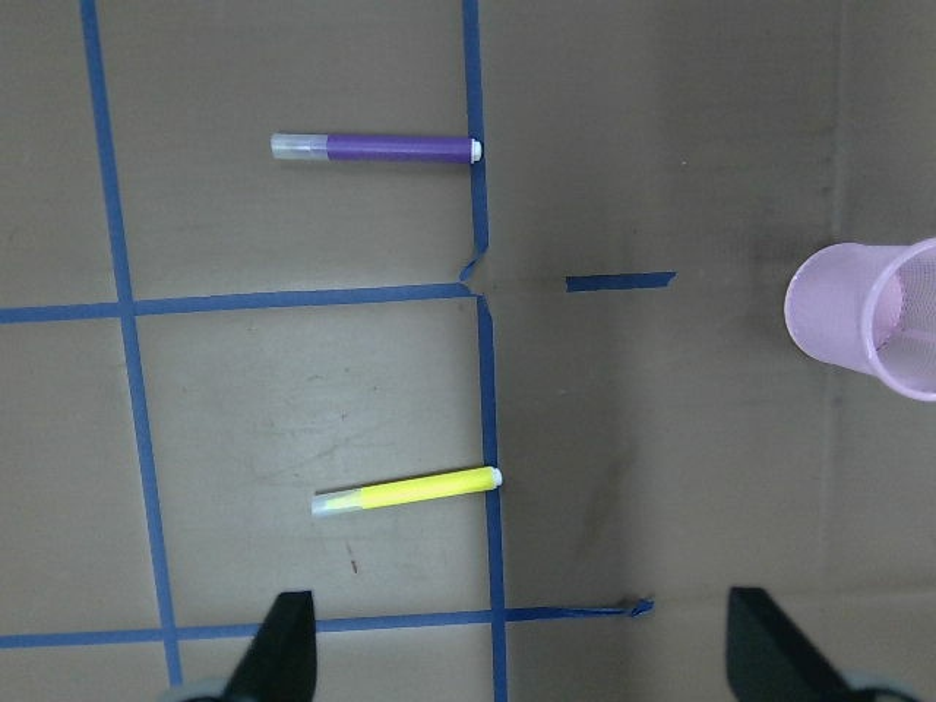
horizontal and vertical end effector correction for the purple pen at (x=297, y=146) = 12.4 cm to the left and 16.0 cm up
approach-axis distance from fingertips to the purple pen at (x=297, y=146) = 29.0 cm
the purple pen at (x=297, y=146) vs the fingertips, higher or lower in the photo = higher
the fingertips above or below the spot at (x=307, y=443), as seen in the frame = below
